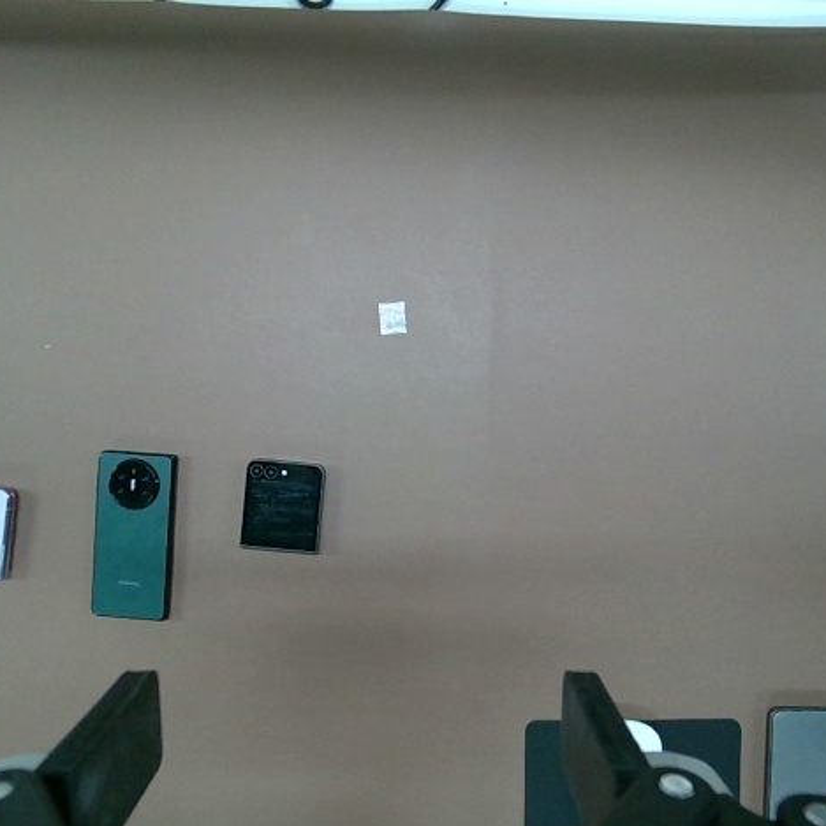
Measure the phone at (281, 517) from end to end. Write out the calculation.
Real span ≈ 8.4 cm
Edges: (279, 550), (286, 461)
Span in the image = √((286 − 279)² + (550 − 461)²) = 89 px
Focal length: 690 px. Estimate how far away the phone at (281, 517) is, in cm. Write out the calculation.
Distance from the camera = focal length × real span ÷ span in the image = 690 × 8.4 ÷ 89 = 65.1 cm
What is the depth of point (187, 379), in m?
0.635
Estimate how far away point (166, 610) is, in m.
0.638
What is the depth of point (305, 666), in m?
0.646
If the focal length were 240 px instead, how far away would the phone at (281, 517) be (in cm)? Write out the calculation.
Distance from the camera = focal length × real span ÷ span in the image = 240 × 8.4 ÷ 89 = 22.7 cm
